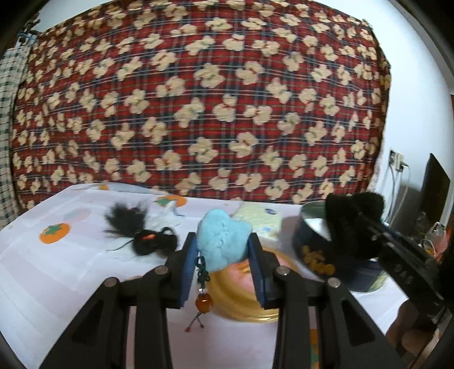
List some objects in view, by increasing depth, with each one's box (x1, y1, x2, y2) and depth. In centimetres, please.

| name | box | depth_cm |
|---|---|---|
| round gold tin | [207, 248, 298, 322] | 15.8 |
| dark blue round box | [293, 201, 386, 292] | 25.4 |

